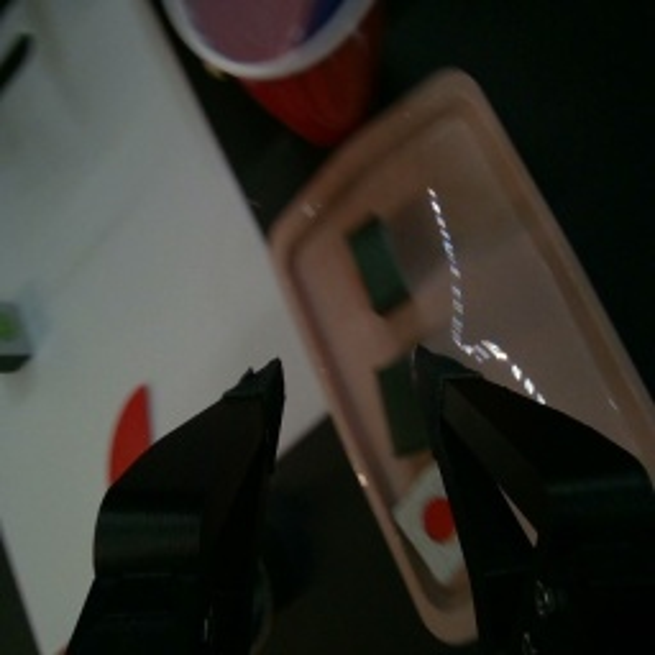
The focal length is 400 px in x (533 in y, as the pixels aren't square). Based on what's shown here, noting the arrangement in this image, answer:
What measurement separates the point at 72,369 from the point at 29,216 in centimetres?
10.1

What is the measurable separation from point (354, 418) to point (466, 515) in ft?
0.442

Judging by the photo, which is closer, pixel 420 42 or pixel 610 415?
pixel 610 415

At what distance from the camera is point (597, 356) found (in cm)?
21.4

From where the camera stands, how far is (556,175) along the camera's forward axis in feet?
0.735

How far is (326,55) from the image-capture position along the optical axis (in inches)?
6.23

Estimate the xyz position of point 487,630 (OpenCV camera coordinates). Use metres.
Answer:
(0.040, 0.058, 0.101)

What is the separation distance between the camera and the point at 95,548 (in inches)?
2.74

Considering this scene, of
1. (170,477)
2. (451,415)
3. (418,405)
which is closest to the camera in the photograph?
(170,477)

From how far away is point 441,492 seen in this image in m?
0.225

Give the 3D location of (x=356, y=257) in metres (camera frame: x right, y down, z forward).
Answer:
(0.014, -0.028, 0.212)

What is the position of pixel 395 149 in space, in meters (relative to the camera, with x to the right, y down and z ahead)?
(0.040, -0.082, 0.245)

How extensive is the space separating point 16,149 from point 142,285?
0.147 m

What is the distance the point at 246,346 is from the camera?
263 millimetres

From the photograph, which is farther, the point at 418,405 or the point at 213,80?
the point at 213,80

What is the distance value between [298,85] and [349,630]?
0.227 m

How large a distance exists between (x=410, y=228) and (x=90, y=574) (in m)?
0.286

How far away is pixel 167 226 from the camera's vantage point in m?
0.281

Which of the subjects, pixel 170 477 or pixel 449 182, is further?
pixel 449 182

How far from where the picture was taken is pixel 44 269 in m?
0.305

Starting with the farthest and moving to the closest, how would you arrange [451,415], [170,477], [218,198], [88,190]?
[88,190], [218,198], [451,415], [170,477]

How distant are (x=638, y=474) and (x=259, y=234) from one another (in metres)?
0.228

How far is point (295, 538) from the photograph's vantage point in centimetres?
25.0
